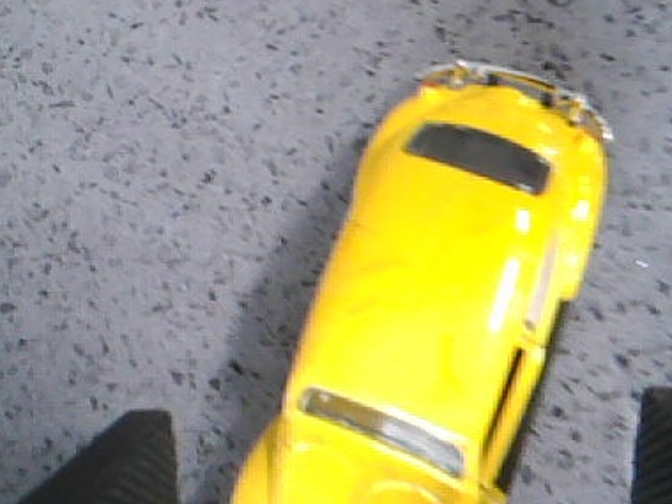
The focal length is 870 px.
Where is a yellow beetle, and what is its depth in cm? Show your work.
Pixel: (430, 361)
Opposite edges: (306, 322), (531, 397)
Span in the image = sqrt((531 - 306)^2 + (397 - 322)^2) = 237 px
Real span ≈ 4.3 cm
Depth = focal length * real span / span in the image = 870 * 4.3 / 237 = 15.8 cm
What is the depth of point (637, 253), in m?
0.18
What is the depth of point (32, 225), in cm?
20.5
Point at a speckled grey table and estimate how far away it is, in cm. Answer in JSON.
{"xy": [73, 112], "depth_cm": 20.9}
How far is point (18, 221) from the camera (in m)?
0.21
